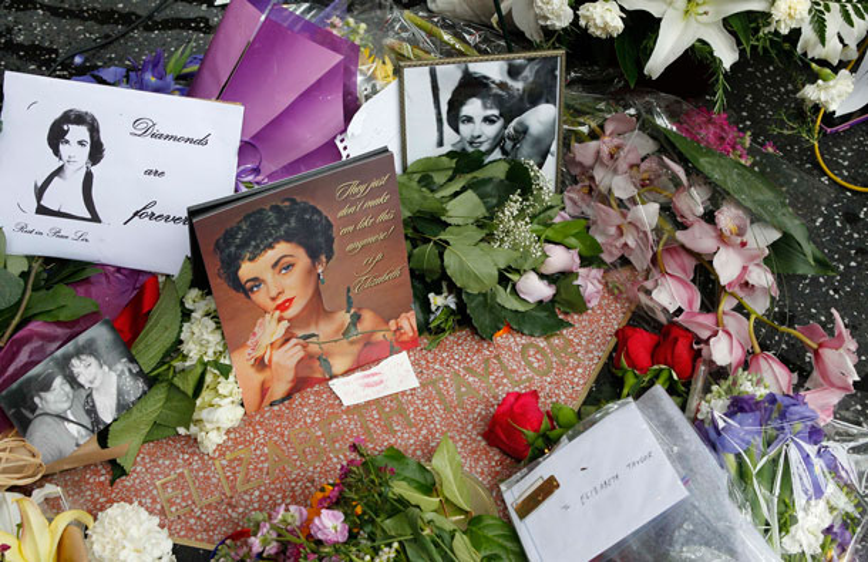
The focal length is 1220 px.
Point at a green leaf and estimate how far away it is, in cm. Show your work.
Position in the image: (746, 189)
Opposite edges: (660, 128), (818, 251)
Apparent size = sqrt((818 - 660)^2 + (251 - 128)^2) = 200 px
True size: about 23.2 cm
Depth = focal length * true size / apparent size = 1220 * 23.2 / 200 = 141.5 cm
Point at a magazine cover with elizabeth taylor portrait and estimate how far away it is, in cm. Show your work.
Position in the image: (309, 276)
Opposite edges: (249, 410), (363, 157)
Apparent size = sqrt((363 - 249)^2 + (410 - 157)^2) = 277 px
True size: about 31.2 cm
Depth = focal length * true size / apparent size = 1220 * 31.2 / 277 = 137.4 cm
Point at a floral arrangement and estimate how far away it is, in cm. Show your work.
Position in the image: (494, 246)
Opposite edges: (399, 179), (584, 310)
Apparent size = sqrt((584 - 399)^2 + (310 - 179)^2) = 227 px
True size: about 27.7 cm
Depth = focal length * true size / apparent size = 1220 * 27.7 / 227 = 148.9 cm
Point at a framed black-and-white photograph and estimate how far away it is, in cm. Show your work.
Position in the image: (485, 107)
Opposite edges: (401, 105), (559, 108)
Apparent size = sqrt((559 - 401)^2 + (108 - 105)^2) = 158 px
True size: about 19.9 cm
Depth = focal length * true size / apparent size = 1220 * 19.9 / 158 = 153.7 cm
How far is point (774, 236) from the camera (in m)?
1.43
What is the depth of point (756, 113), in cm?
185.5
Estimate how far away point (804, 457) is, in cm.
126.1
